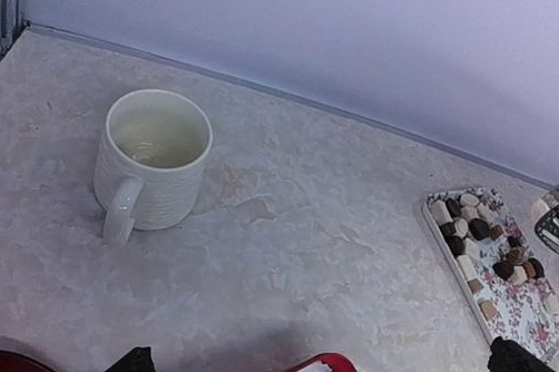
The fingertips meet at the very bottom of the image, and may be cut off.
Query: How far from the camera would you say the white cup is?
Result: approx. 345mm
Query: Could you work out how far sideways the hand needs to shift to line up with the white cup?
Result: left by 149mm
